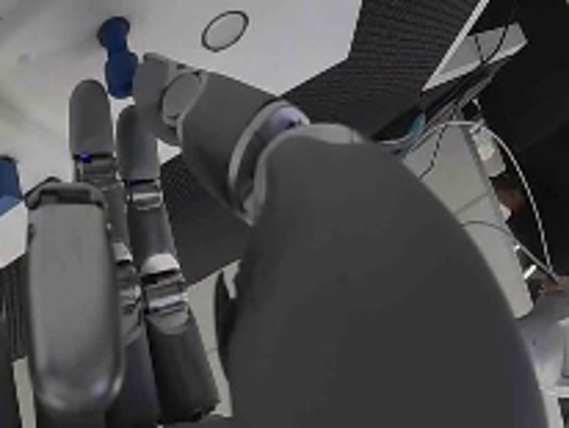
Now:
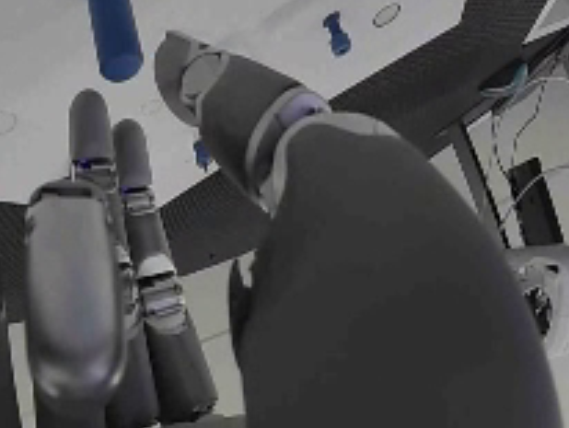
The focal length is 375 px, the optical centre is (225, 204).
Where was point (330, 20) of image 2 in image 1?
[111, 35]
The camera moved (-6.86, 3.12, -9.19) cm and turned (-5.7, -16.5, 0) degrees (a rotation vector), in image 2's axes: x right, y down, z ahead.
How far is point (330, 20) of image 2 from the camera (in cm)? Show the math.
Same point in image 1: (111, 35)
Lens distortion: too large to triangulate
Depth by eye ≈ 21.6 cm
